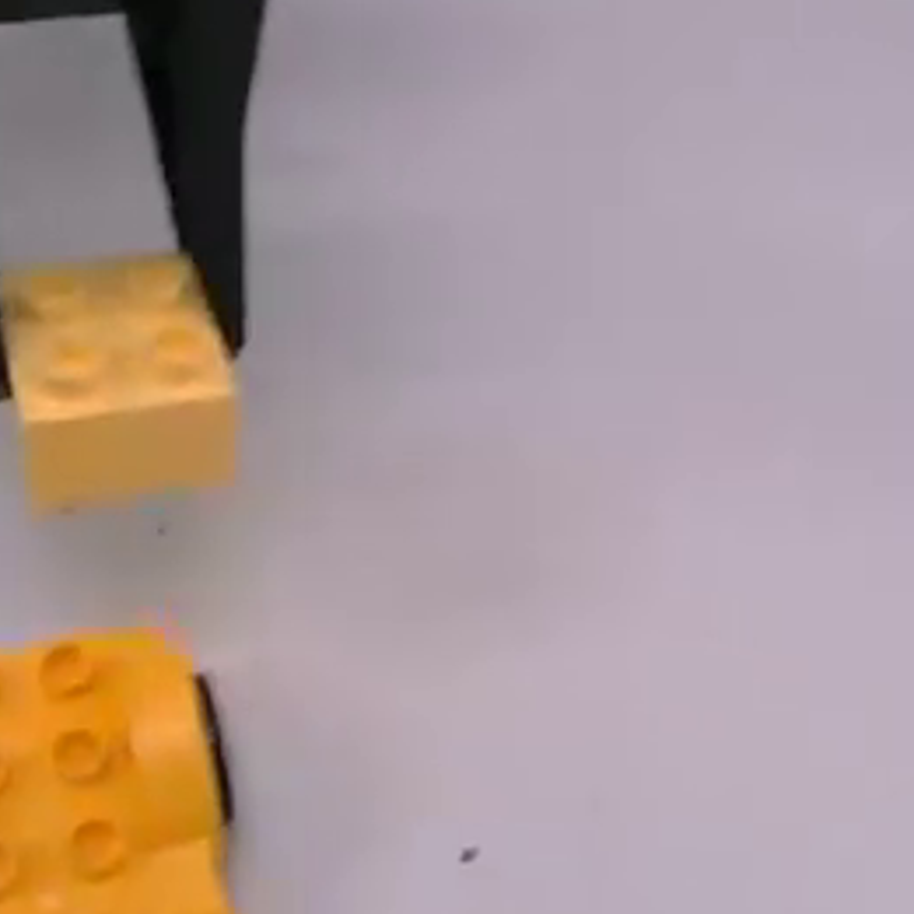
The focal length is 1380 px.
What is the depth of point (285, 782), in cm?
24.3
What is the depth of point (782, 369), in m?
0.313
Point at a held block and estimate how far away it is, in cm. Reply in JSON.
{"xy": [124, 421], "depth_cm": 19.7}
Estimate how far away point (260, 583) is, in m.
0.266
